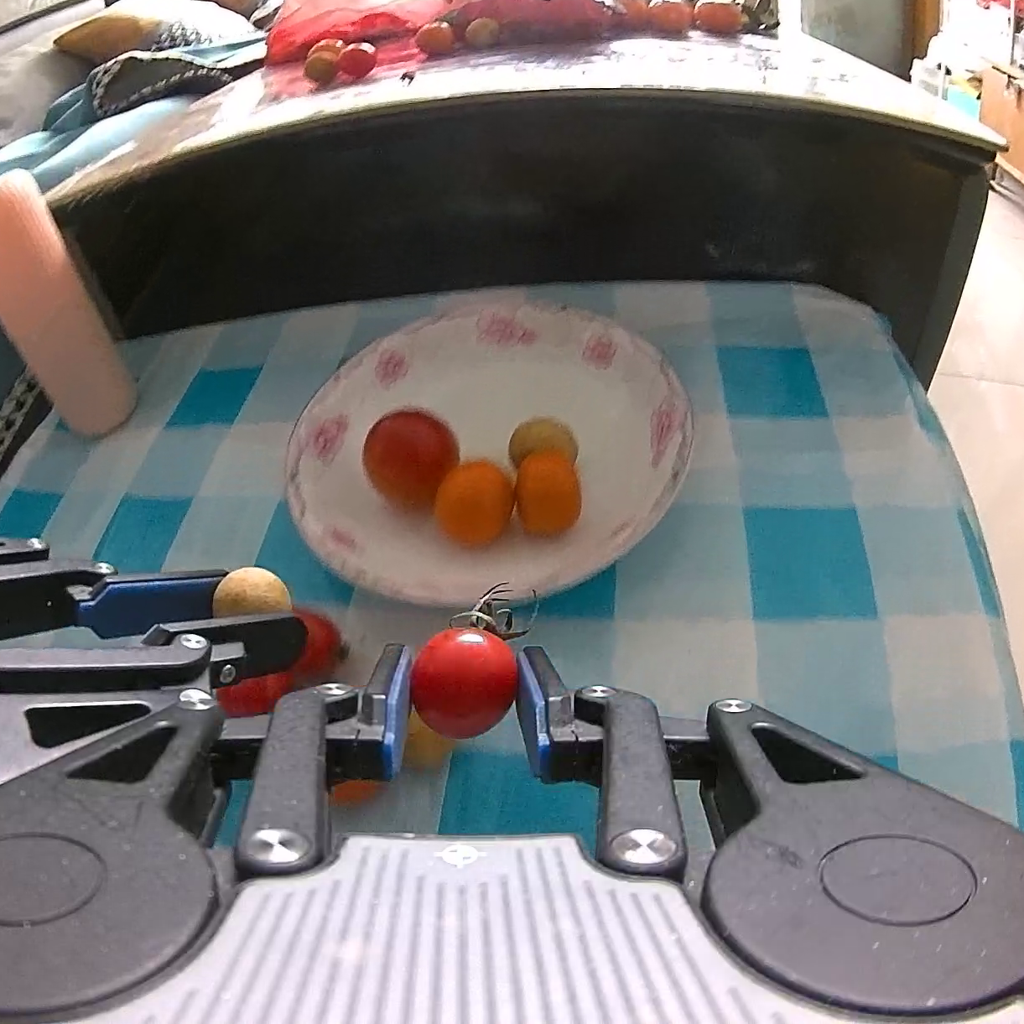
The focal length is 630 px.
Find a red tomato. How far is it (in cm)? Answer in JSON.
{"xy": [465, 683], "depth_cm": 12.7}
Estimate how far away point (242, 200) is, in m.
0.339
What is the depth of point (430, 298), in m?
0.383
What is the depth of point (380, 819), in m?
0.204
